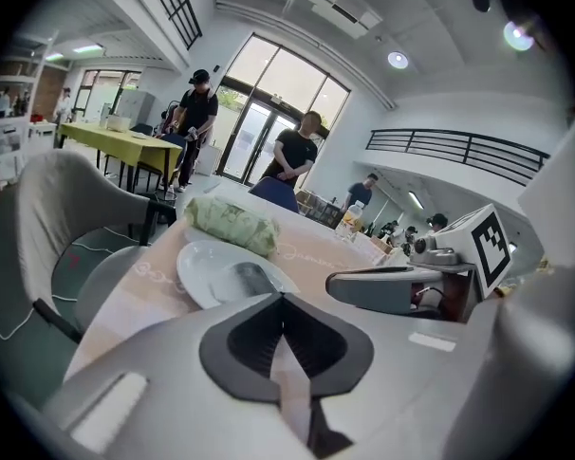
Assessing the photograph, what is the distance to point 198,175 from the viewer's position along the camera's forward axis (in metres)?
2.91

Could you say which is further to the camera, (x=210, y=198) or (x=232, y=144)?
(x=232, y=144)

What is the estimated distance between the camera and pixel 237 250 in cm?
20.8

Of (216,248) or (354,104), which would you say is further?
(354,104)

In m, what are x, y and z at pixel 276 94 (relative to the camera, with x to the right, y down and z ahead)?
(-0.263, -3.509, 2.817)

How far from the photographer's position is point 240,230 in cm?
22.5

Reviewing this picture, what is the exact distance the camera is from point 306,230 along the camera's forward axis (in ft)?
1.64

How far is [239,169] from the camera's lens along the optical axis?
3.64 meters

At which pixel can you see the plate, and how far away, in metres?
(197, 265), 0.154 metres

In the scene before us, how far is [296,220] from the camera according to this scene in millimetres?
548

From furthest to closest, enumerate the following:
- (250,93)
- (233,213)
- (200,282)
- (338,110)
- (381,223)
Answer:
1. (381,223)
2. (338,110)
3. (250,93)
4. (233,213)
5. (200,282)

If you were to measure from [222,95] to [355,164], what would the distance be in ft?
13.55

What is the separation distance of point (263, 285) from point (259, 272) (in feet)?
0.07

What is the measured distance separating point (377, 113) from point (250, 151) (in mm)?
3920

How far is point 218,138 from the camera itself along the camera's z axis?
3.15m

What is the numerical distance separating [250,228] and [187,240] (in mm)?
101

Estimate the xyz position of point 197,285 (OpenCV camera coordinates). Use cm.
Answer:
(-9.3, 5.9, 13.0)

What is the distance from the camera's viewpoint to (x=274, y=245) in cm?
24.1
